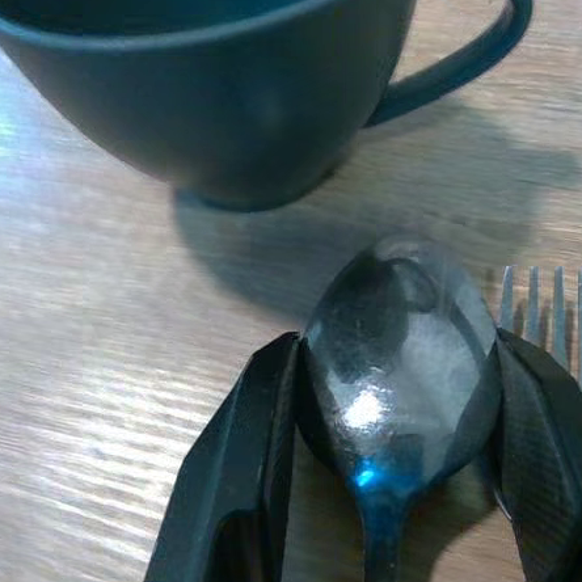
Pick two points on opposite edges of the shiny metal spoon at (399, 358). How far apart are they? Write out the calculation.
True size: about 5.3 cm
Edge pixels: (399, 240), (399, 539)
Apparent size = 539 - 240 = 299 px
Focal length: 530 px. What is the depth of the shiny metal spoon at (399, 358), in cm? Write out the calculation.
Depth = focal length * true size / apparent size = 530 * 5.3 / 299 = 9.4 cm
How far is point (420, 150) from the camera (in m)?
0.15
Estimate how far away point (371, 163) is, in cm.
14.5
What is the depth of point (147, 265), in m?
0.13
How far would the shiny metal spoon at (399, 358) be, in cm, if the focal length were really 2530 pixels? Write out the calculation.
Depth = focal length * true size / apparent size = 2530 * 5.3 / 299 = 44.8 cm
